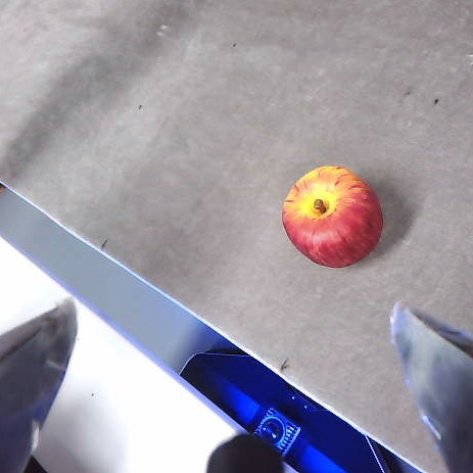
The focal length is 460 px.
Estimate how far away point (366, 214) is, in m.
0.309
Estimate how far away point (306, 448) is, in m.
0.902
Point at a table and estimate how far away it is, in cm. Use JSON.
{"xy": [210, 116], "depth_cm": 46.4}
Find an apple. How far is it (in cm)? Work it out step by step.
Pixel: (332, 216)
Endpoints: (297, 180), (369, 253)
Size in the image = sqrt((369 - 297)**2 + (253 - 180)**2) = 103 px
True size ~ 7.3 cm
Depth = focal length * true size / size in the image = 460 * 7.3 / 103 = 32.6 cm
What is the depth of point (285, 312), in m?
0.368
